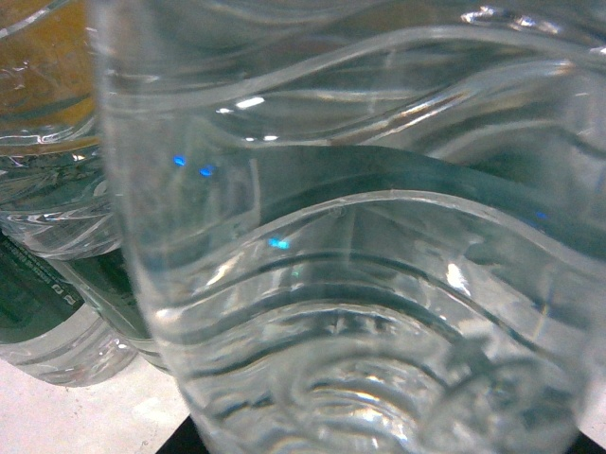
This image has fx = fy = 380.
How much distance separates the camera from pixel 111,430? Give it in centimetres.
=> 19.3
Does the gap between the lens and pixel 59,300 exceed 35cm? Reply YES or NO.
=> NO
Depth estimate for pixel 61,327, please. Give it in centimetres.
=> 16.3
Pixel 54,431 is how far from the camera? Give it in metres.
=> 0.195
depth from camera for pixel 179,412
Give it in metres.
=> 0.197
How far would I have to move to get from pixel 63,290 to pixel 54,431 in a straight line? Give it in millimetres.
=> 95
